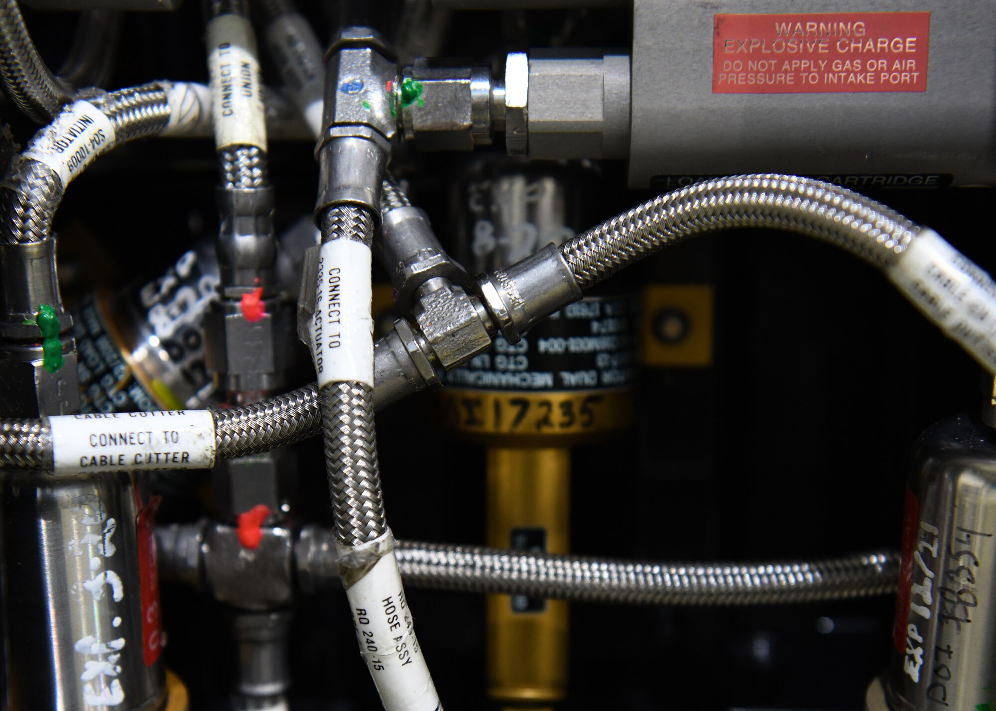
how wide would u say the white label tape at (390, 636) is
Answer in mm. ~13 millimeters
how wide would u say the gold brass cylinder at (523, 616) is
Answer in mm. ~26 millimeters
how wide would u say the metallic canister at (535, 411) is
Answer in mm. ~51 millimeters
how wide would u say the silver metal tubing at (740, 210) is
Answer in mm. ~11 millimeters
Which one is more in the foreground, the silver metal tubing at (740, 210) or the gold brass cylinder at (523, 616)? the silver metal tubing
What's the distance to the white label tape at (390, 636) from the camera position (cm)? ~29.4 centimeters
